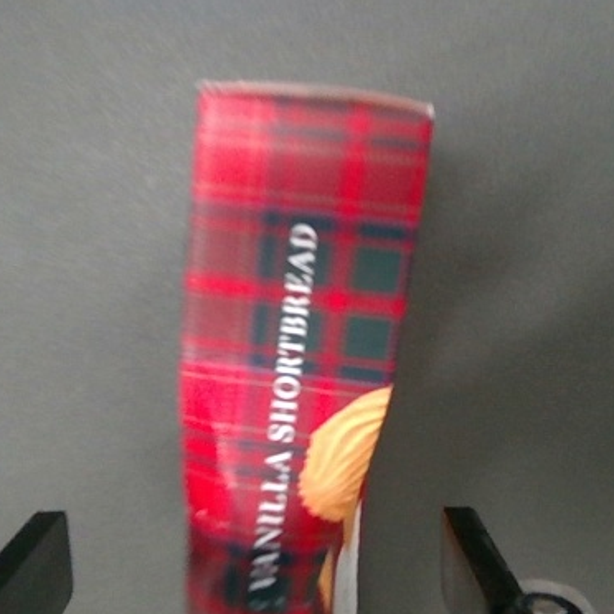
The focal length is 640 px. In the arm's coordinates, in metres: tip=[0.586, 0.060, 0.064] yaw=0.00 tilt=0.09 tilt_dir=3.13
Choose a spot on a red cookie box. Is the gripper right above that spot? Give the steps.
Red cookie box: pixel (302, 383)
Where the gripper would land: (250, 514)
Offset right in the image ≈ 0.017 m
Offset up in the image ≈ 0.046 m
Image right, in the arm's axes = (cos(yaw), sin(yaw)) = (cos(0.00), sin(0.00)) = (1.000, 0.000)
Image up, in the arm's axes = (-sin(yaw), cos(yaw)) = (0.000, 1.000)
Move = offset right × image right + offset up × image up = 0.017 × (1.000, 0.000) + 0.046 × (0.000, 1.000) = (0.017, 0.046) m
Target = tip + move = (0.586, 0.060) + (0.017, 0.046) = (0.603, 0.106) m
Distance to move = √(0.017² + 0.046²) = 0.049 m
Lined up (within 0.02 m)? 0.049 ≥ 0.02, so no
